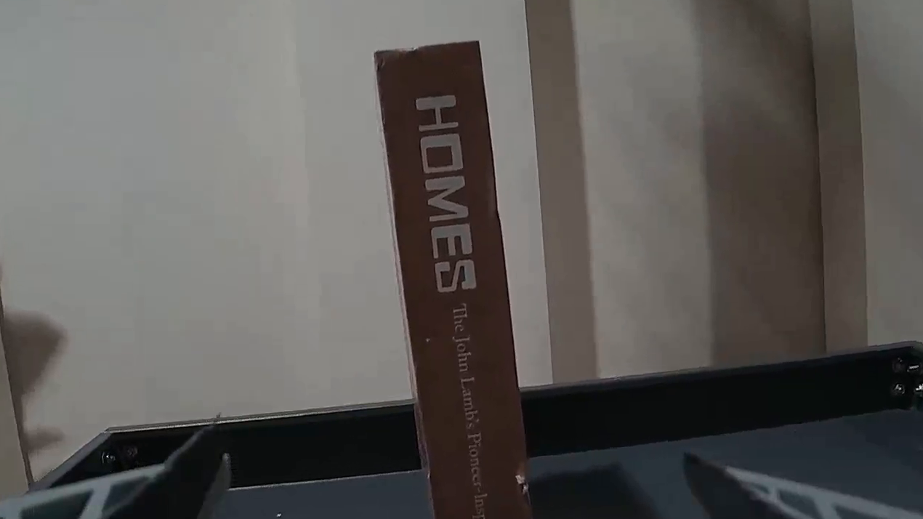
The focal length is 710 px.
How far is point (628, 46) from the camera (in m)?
1.722
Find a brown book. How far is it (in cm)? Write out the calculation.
Location: (434, 115)
Opposite edges: (413, 374), (515, 362)
Apparent size = √((515 - 413)² + (374 - 362)²) = 103 px
Physical size ≈ 4.1 cm
Distance = focal length × physical size / apparent size = 710 × 4.1 / 103 = 28.3 cm
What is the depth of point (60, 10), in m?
1.566
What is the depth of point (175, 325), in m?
1.669
